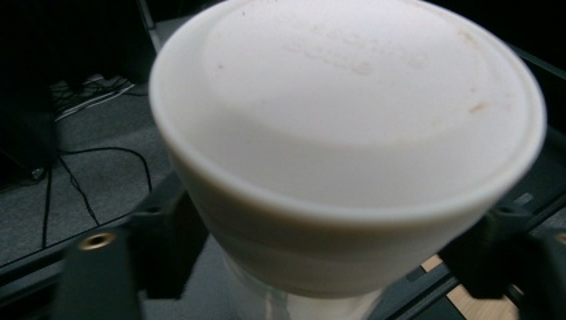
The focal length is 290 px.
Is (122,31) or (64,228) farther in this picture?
(122,31)

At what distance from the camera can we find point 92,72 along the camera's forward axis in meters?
1.940

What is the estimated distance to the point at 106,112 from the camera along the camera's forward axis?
1.754m

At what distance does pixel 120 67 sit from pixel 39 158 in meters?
0.789

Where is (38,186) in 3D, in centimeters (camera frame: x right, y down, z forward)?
(-122.1, 12.8, 143.1)

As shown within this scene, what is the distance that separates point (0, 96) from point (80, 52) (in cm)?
68.4

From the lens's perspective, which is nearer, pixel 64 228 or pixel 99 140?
pixel 64 228

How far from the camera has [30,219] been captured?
131.4cm

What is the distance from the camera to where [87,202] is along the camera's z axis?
136.1 centimetres

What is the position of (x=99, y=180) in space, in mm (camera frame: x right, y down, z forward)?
(-921, 102, 1443)

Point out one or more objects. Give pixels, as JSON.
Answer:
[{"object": "cup", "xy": [347, 132]}]

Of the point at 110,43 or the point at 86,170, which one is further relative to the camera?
the point at 110,43

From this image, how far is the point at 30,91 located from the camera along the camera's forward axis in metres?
1.547

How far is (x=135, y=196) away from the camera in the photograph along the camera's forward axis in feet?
4.552

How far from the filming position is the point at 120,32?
1784 mm

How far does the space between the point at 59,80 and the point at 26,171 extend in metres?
0.696

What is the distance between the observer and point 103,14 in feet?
5.585

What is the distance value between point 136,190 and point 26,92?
805mm
